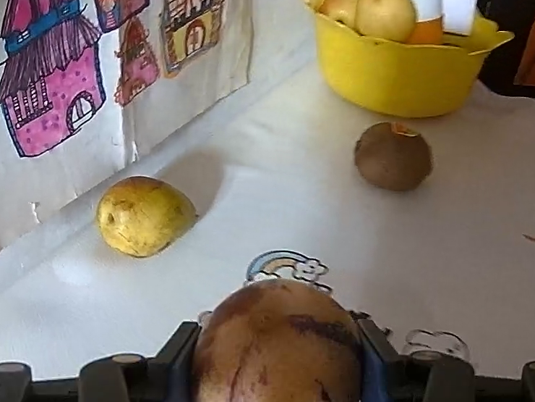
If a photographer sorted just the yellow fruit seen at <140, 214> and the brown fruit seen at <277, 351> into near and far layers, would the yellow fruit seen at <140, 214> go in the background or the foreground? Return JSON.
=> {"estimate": "the background"}
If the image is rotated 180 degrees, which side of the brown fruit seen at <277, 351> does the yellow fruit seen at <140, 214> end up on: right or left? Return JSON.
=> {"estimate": "right"}
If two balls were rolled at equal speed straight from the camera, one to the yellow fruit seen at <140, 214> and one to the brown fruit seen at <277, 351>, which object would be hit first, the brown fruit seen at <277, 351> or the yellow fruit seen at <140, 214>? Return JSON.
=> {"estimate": "the brown fruit"}
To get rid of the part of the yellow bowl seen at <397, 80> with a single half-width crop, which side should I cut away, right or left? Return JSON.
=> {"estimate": "right"}
